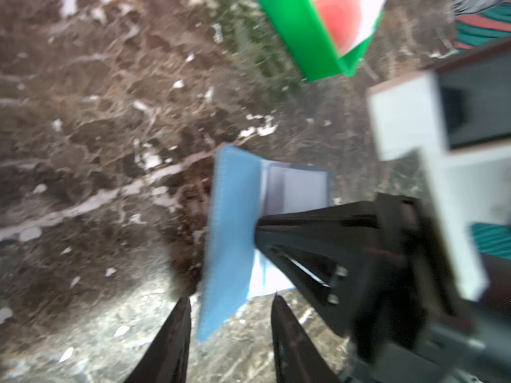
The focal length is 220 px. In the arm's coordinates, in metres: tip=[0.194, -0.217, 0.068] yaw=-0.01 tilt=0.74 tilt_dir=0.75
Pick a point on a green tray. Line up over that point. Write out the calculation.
Green tray: at (303, 36)
Where the gripper would land: (184, 270)
Offset right in the picture ≈ 0.090 m
Offset up in the picture ≈ 0.163 m
Picture right, in the arm's axes = (cos(yaw), sin(yaw)) = (cos(-0.01), sin(-0.01)) = (1.000, -0.010)
Picture up, in the arm's axes = (-sin(yaw), cos(yaw)) = (0.010, 1.000)
Move = offset right × picture right + offset up × picture up = 0.090 × (1.000, -0.010) + 0.163 × (0.010, 1.000) = (0.092, 0.162) m
Goal = tip + move = (0.194, -0.217) + (0.092, 0.162) = (0.286, -0.055) m
Distance to move = √(0.092² + 0.162²) = 0.186 m
Already lined up (within 0.02 m)? 0.186 ≥ 0.02, so no
